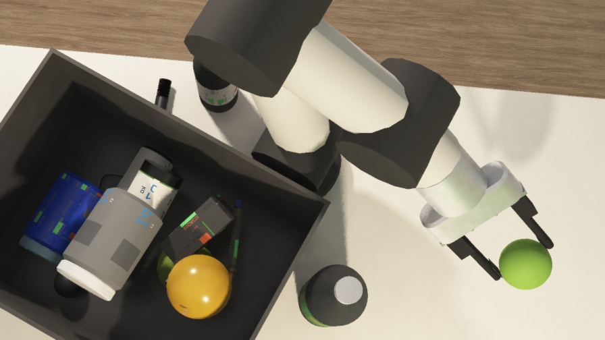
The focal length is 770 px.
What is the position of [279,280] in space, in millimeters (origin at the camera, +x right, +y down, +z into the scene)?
(-34, 163, 1140)

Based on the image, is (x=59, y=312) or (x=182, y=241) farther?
(x=59, y=312)

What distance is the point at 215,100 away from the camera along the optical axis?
112.5 cm

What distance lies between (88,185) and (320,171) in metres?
0.340

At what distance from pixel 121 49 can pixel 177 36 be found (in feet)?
0.516

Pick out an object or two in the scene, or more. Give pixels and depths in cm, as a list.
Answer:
- bottle [333,297]: 87.8 cm
- jar [110,243]: 92.7 cm
- box [198,229]: 99.7 cm

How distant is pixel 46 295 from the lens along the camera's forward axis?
1.114 meters

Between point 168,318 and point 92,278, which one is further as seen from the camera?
point 168,318

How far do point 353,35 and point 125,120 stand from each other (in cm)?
112.0

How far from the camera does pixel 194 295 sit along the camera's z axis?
3.092ft

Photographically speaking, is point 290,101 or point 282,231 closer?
point 290,101

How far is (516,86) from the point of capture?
214.9 centimetres

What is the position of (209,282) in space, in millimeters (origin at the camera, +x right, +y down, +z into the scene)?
(-114, 139, 946)

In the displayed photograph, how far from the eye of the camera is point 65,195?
1075 mm

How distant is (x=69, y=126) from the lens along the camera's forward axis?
1152 millimetres

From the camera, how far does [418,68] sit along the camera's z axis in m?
0.813

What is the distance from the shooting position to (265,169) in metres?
0.952

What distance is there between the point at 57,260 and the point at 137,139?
215mm
